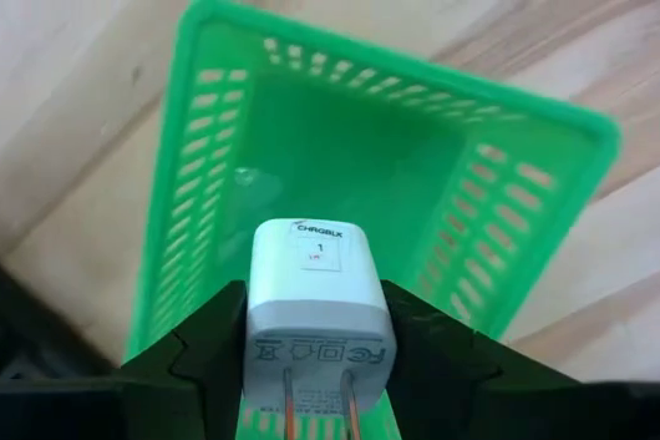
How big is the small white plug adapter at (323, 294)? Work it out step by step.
Actual size ≈ 4.7 cm
Edge pixels: (316, 413), (328, 221)
Size in pixels = √((328 − 316)² + (413 − 221)²) = 192 px
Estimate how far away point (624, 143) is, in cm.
15.2
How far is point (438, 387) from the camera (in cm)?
7.2
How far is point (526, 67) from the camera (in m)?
0.14
